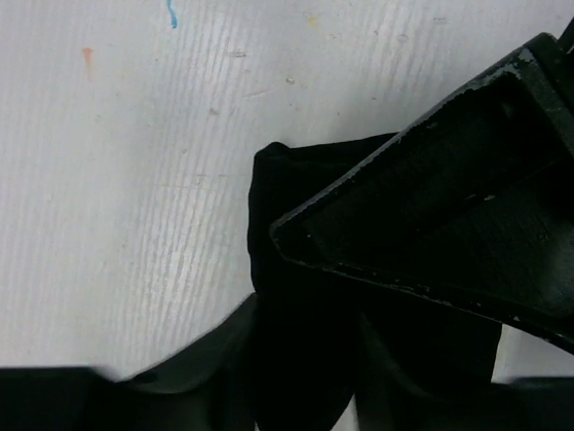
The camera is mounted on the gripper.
**From the camera, how far is point (2, 317) in cm?**
16.5 centimetres

**From the camera, how far is the underwear at (300, 316) in cm?**
12.2 centimetres

**From the camera, how far is point (396, 82) in cm?**
15.9 centimetres

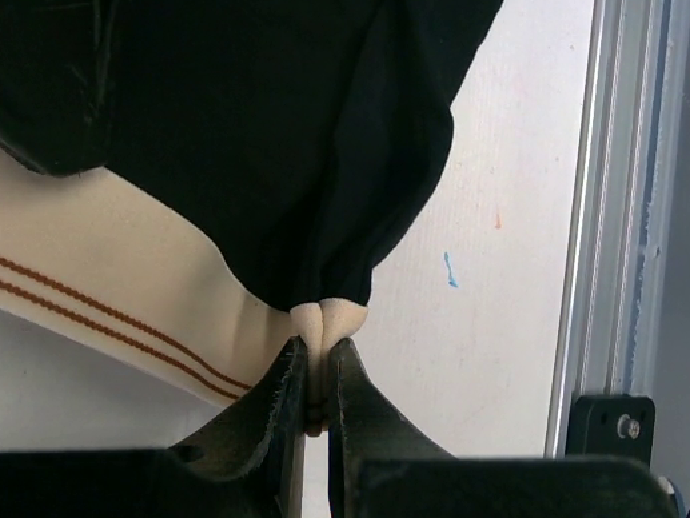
**From the camera, how far is the black cloth at (251, 95) in cm?**
16.9 centimetres

**From the camera, how far is the metal rail at (618, 175) in cm?**
28.4 centimetres

**From the camera, how far is point (631, 453) in cm?**
29.4 centimetres

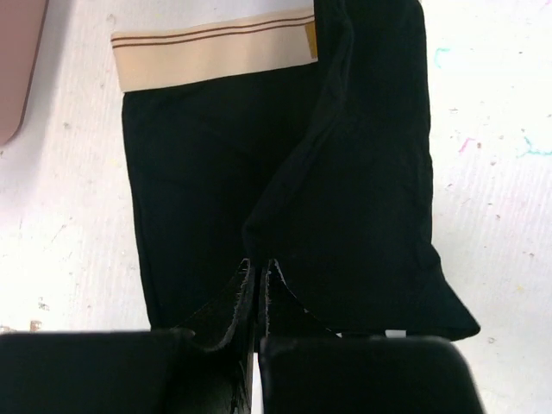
**From the camera, how far is point (456, 63) in cm?**
22.2 centimetres

**From the camera, how far is point (186, 232) in cm?**
21.9 centimetres

**From the camera, how far is the black cloth at (207, 172) in cm?**
21.8 centimetres

